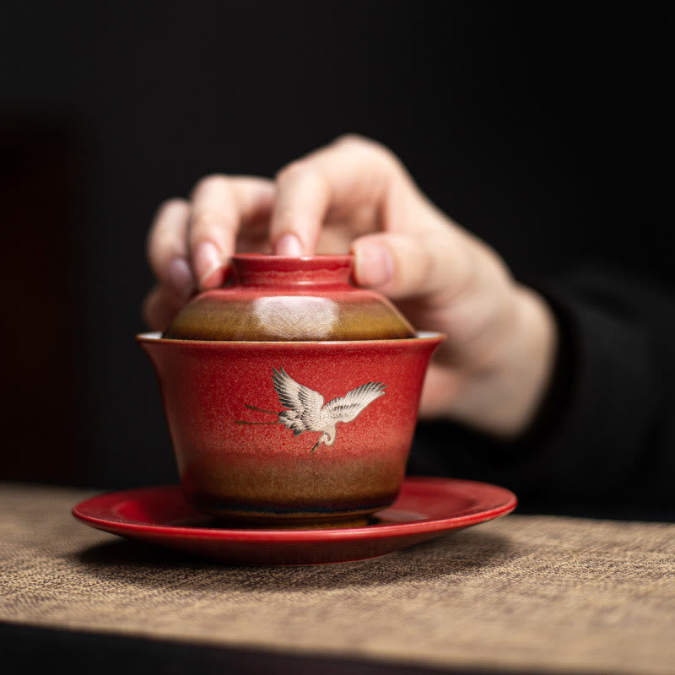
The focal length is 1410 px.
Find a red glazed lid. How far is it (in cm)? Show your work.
Position in the image: (289, 305)
Endpoints: (180, 311), (392, 305)
Apparent span = sqrt((392 - 180)**2 + (311 - 305)**2) = 212 px
True span ~ 6.4 cm
Distance = focal length * true span / apparent span = 1410 * 6.4 / 212 = 42.6 cm
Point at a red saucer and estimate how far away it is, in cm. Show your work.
Position in the image: (299, 545)
Endpoints: (79, 518), (515, 504)
Apparent span = sqrt((515 - 79)**2 + (518 - 504)**2) = 436 px
True span ~ 12.5 cm
Distance = focal length * true span / apparent span = 1410 * 12.5 / 436 = 40.4 cm
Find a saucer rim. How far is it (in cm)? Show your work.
Position in the image: (315, 533)
Endpoints: (75, 516), (517, 503)
Apparent span = sqrt((517 - 75)**2 + (516 - 503)**2) = 442 px
True span ~ 12.5 cm
Distance = focal length * true span / apparent span = 1410 * 12.5 / 442 = 39.9 cm
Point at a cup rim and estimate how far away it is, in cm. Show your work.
Position in the image: (260, 343)
Endpoints: (138, 341), (445, 336)
Apparent span = sqrt((445 - 138)**2 + (341 - 336)**2) = 307 px
True span ~ 9.4 cm
Distance = focal length * true span / apparent span = 1410 * 9.4 / 307 = 43.2 cm
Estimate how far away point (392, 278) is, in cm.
50.9
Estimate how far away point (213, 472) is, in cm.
42.4
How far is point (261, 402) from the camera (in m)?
0.411
